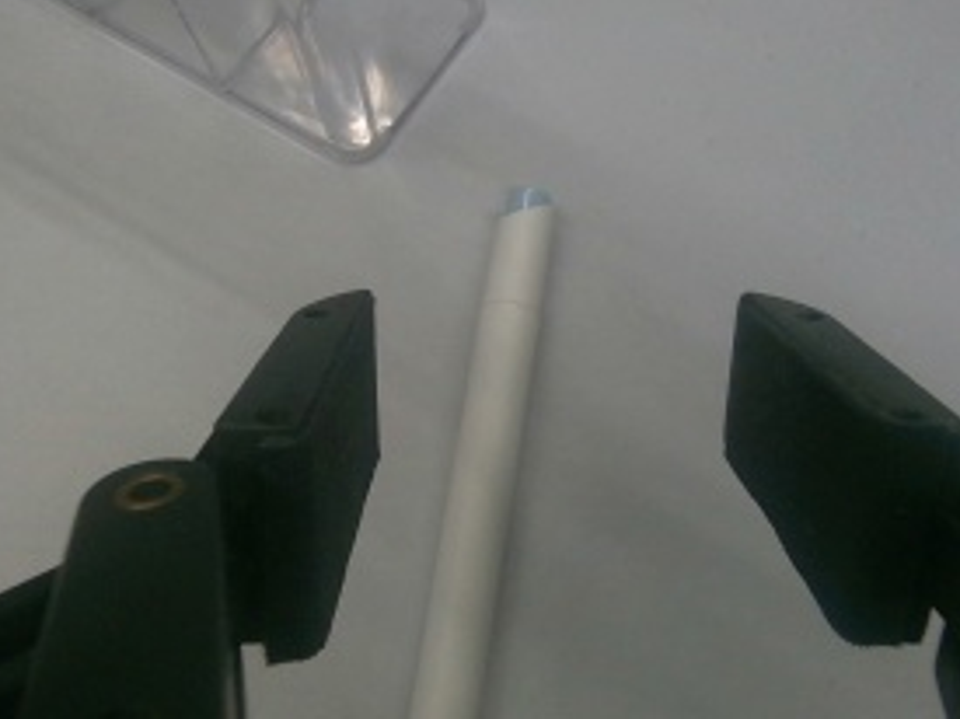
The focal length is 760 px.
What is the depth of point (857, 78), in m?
0.19
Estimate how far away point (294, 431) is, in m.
0.07
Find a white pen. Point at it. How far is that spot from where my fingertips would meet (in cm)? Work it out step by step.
Where the fingertips would meet: pixel (534, 344), depth ≈ 11.2 cm
White pen: pixel (486, 448), depth ≈ 14.9 cm
Forward = object depth − fingertip depth = 14.9 − 11.2 = 3.7 cm
Right of the fingertips ≈ -0.6 cm
Down from the fingertips ≈ 2.3 cm
Distance = √(forward² + right² + down²) = √(3.7² + (-0.6)² + 2.3²) = 4.4 cm
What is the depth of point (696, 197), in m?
0.18
